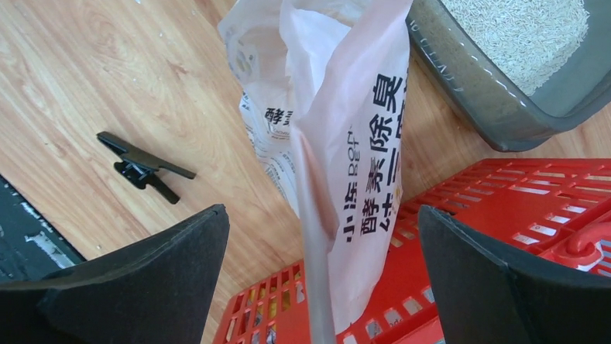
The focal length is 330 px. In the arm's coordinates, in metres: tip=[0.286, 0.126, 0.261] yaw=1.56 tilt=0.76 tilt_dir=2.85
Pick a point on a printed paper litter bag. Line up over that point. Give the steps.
Printed paper litter bag: pixel (317, 47)
Where the gripper would land: (311, 213)
Offset right in the image ≈ 0.008 m
Offset up in the image ≈ 0.076 m
Image right, in the arm's axes = (cos(yaw), sin(yaw)) = (cos(1.56), sin(1.56)) = (0.011, 1.000)
Image up, in the arm's axes = (-sin(yaw), cos(yaw)) = (-1.000, 0.011)
Move = offset right * image right + offset up * image up = 0.008 * (0.011, 1.000) + 0.076 * (-1.000, 0.011) = (-0.076, 0.009) m
New position = tip + move = (0.286, 0.126) + (-0.076, 0.009) = (0.210, 0.135) m
Length of the move = sqrt((-0.076)^2 + 0.009^2) = 0.077 m
Lined up before the move (within 0.02 m)? 0.077 >= 0.02, so no
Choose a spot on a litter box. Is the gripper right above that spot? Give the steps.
Litter box: pixel (516, 120)
Where the gripper would land: (311, 213)
Offset right in the image ≈ 0.240 m
Offset up in the image ≈ 0.040 m
Image right, in the arm's axes = (cos(yaw), sin(yaw)) = (cos(1.56), sin(1.56)) = (0.011, 1.000)
Image up, in the arm's axes = (-sin(yaw), cos(yaw)) = (-1.000, 0.011)
Move = offset right * image right + offset up * image up = 0.240 * (0.011, 1.000) + 0.040 * (-1.000, 0.011) = (-0.037, 0.240) m
New position = tip + move = (0.286, 0.126) + (-0.037, 0.240) = (0.249, 0.366) m
Length of the move = sqrt((-0.037)^2 + 0.240^2) = 0.243 m
Lined up (within 0.02 m)? 0.243 >= 0.02, so no
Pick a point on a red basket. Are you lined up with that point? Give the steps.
Red basket: pixel (544, 204)
Where the gripper would land: (311, 213)
Offset right in the image ≈ 0.200 m
Offset up in the image ≈ -0.026 m (as if seen from straight overhead; perspective puts the point's pixel above the landing spot)
Image right, in the arm's axes = (cos(yaw), sin(yaw)) = (cos(1.56), sin(1.56)) = (0.011, 1.000)
Image up, in the arm's axes = (-sin(yaw), cos(yaw)) = (-1.000, 0.011)
Move = offset right * image right + offset up * image up = 0.200 * (0.011, 1.000) + (-0.026) * (-1.000, 0.011) = (0.028, 0.200) m
New position = tip + move = (0.286, 0.126) + (0.028, 0.200) = (0.314, 0.326) m
Length of the move = sqrt(0.028^2 + 0.200^2) = 0.202 m
Lined up (within 0.02 m)? 0.202 >= 0.02, so no
